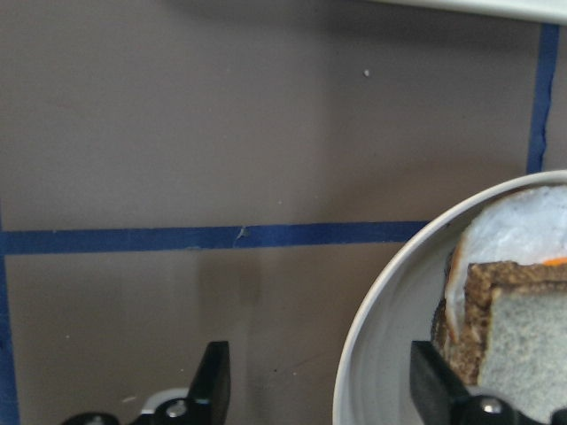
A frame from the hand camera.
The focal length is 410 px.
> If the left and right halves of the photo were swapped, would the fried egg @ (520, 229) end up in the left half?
yes
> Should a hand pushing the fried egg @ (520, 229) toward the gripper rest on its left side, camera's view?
no
